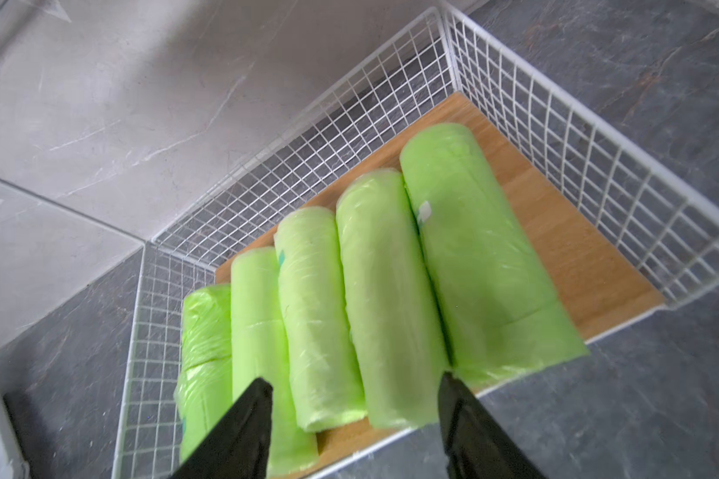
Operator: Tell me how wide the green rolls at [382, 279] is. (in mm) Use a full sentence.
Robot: Measured across, the green rolls at [382, 279] comes to 49mm.
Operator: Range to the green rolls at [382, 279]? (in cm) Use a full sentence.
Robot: The distance from the camera to the green rolls at [382, 279] is 15.6cm.
